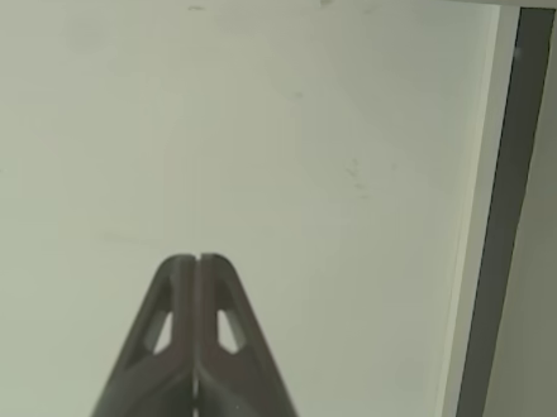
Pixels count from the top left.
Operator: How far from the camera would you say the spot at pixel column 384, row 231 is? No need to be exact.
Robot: 731 mm
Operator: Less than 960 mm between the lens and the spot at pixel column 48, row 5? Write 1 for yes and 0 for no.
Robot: 1
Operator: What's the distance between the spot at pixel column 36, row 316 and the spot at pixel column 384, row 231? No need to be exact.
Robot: 405 mm
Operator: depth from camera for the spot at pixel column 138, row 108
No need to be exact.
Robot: 619 mm
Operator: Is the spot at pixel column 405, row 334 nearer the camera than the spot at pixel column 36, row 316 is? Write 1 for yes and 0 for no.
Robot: 0
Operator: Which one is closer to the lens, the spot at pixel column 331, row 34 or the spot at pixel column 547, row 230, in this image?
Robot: the spot at pixel column 331, row 34
